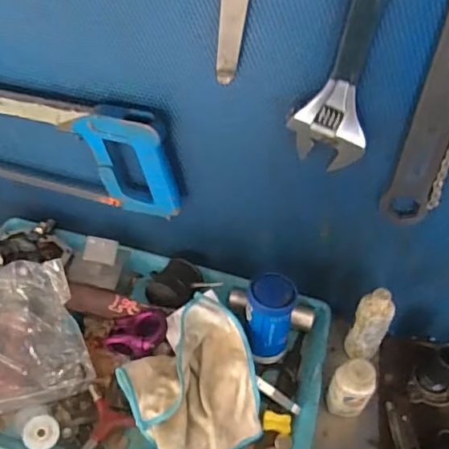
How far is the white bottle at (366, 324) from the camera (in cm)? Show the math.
Edge pixels: (384, 288), (357, 358)
Actual size ≈ 9.0 cm
Size in pixels = √((384 − 357)² + (358 − 288)²) = 75 px
Focal length ≈ 540 px
Depth = focal length × actual size / size in pixels = 540 × 9.0 / 75 = 64.8 cm
